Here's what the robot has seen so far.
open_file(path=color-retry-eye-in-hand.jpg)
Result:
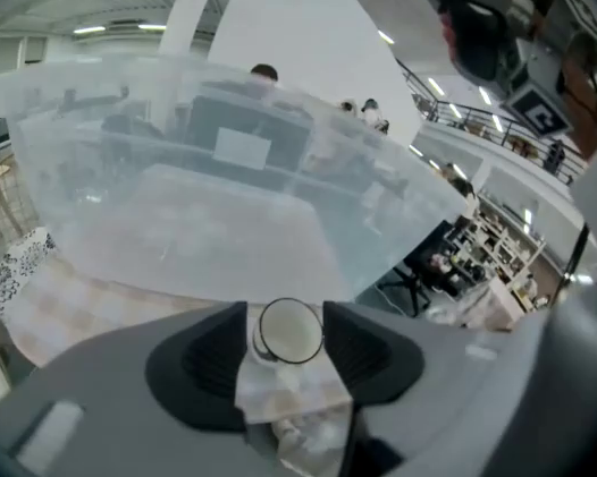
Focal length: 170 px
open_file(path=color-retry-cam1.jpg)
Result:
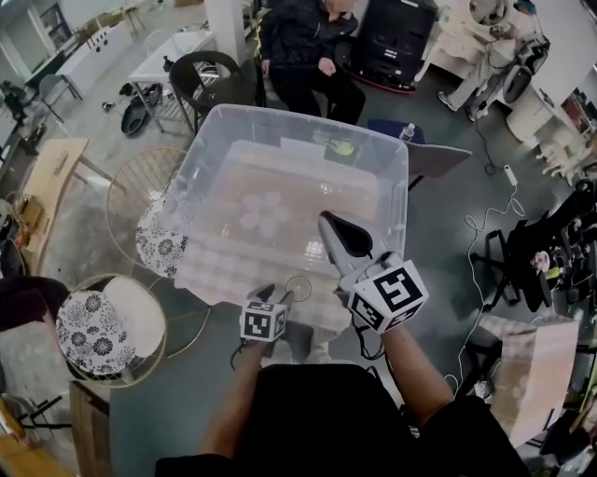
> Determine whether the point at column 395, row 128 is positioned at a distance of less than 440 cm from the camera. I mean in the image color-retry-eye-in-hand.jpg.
yes
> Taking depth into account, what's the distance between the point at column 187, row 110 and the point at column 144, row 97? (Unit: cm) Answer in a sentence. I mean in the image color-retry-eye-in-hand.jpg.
Going straight from the point at column 187, row 110 to the point at column 144, row 97 covers 12.1 cm.
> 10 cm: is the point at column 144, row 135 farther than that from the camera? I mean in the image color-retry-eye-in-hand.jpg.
yes
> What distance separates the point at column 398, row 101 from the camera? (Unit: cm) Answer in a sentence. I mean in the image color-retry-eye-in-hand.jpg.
The point at column 398, row 101 is at a depth of 238.3 cm.
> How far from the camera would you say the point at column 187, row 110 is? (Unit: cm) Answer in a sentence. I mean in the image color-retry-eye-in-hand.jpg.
Seen from the camera, the point at column 187, row 110 lies at a depth of 31.5 cm.
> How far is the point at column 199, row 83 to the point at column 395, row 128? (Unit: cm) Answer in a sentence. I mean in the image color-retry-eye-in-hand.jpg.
The vector from the point at column 199, row 83 to the point at column 395, row 128 has a length of 376.6 cm.
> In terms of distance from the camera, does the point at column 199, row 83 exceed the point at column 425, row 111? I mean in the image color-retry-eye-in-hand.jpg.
no
